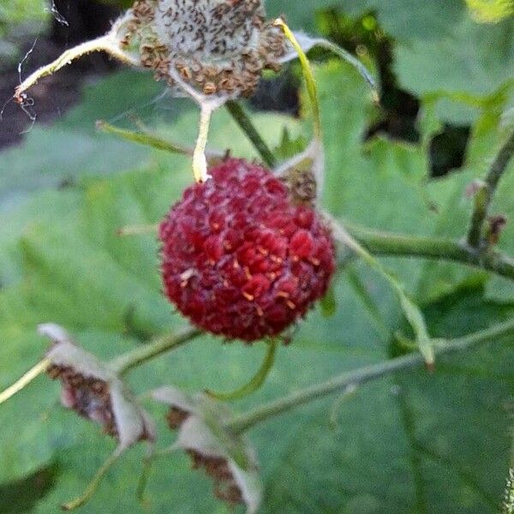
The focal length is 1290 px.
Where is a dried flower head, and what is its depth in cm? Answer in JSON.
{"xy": [213, 445], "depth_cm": 12.3}
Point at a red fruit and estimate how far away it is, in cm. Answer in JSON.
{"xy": [243, 253], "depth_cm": 10.8}
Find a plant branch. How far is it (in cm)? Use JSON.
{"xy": [152, 350], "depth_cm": 11.8}
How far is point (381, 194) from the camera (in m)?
0.164
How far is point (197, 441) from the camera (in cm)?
12.3
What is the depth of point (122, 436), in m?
0.118
